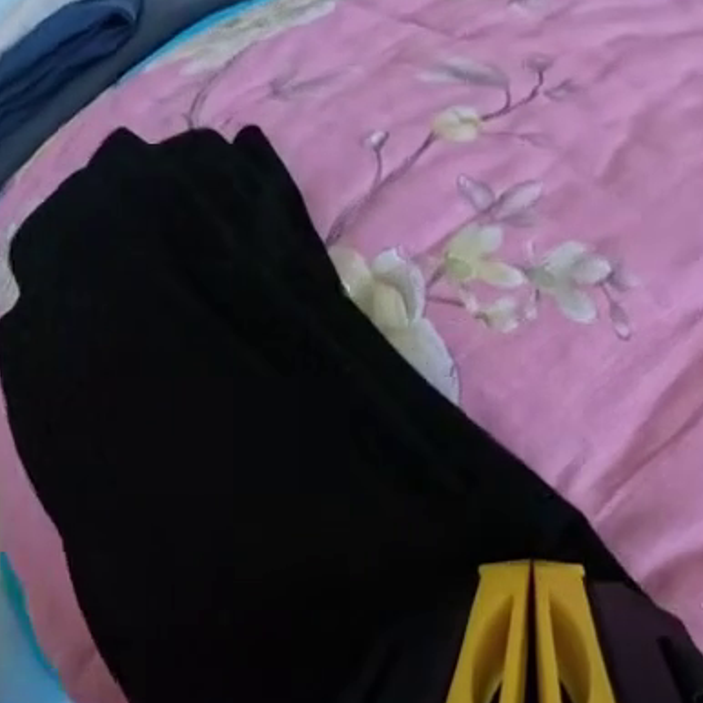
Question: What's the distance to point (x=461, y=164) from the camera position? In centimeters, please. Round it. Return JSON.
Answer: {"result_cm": 23}

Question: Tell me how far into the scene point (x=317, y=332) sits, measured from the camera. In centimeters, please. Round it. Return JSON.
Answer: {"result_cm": 19}

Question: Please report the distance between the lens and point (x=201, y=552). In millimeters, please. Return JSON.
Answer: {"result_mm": 164}

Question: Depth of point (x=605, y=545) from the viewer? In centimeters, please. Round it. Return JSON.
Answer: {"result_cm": 13}

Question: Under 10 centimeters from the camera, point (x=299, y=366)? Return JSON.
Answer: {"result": false}

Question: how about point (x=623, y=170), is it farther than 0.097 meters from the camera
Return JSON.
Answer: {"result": true}

